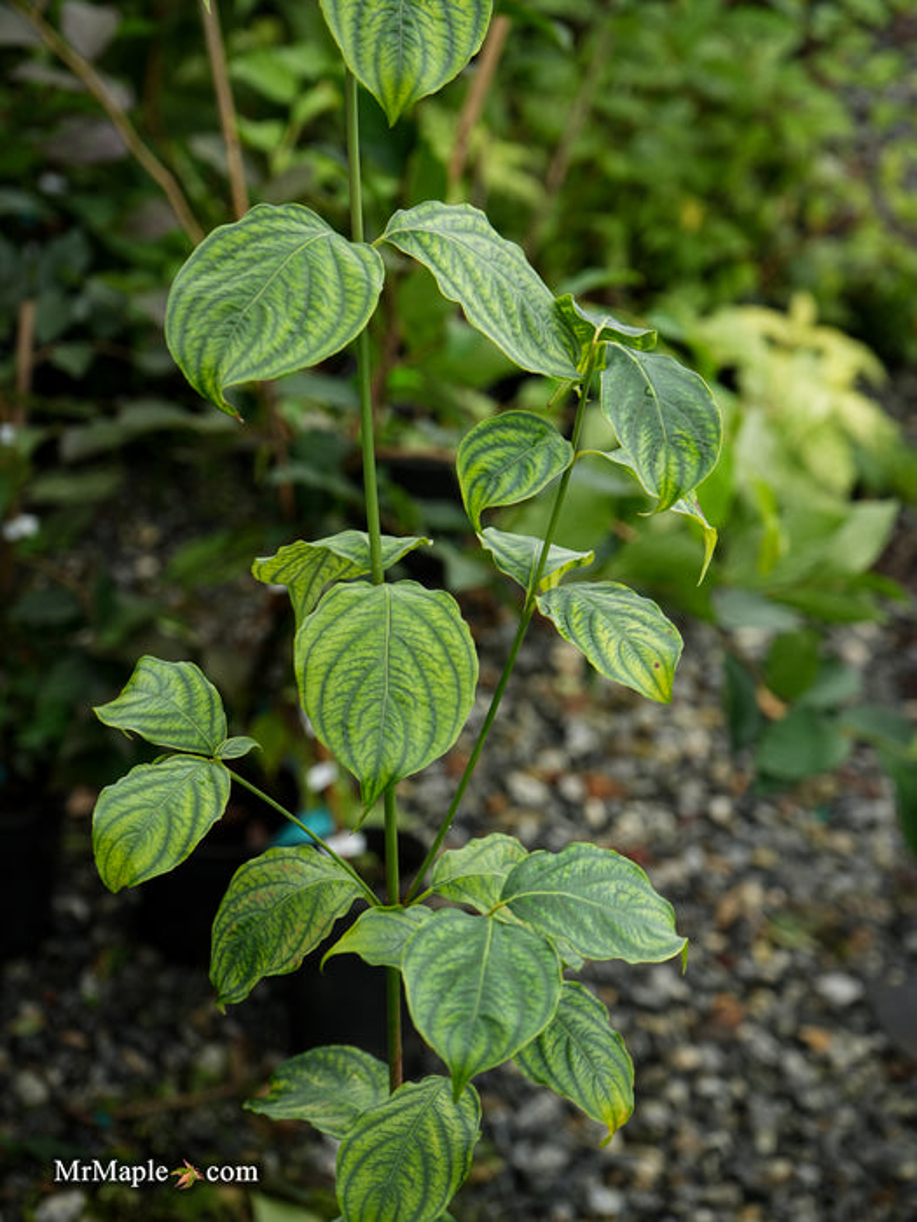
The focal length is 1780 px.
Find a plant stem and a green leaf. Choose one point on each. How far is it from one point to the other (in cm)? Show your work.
Plant stem: pixel (379, 578), depth ≈ 79.6 cm
Green leaf: pixel (386, 678), depth ≈ 75.7 cm
Offset across the image ≈ 4.3 cm
Depth offset = 79.6 − 75.7 = 3.9 cm
Straight-line distance = √(offset across the image² + depth offset²) = √(4.3² + 3.9²) = 5.8 cm
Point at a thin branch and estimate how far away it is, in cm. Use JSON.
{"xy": [475, 98], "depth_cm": 127.9}
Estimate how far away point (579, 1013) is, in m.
0.802
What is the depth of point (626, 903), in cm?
76.3
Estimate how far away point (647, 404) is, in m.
0.735
